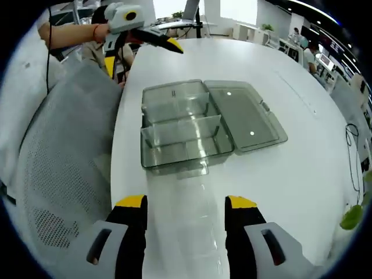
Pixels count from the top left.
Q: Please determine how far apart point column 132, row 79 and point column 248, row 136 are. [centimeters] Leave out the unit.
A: 36.4
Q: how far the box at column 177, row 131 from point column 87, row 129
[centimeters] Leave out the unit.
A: 18.6
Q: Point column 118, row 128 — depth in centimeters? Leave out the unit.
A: 22.9
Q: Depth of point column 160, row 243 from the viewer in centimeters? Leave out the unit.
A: 12.6
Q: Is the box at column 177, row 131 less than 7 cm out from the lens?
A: no
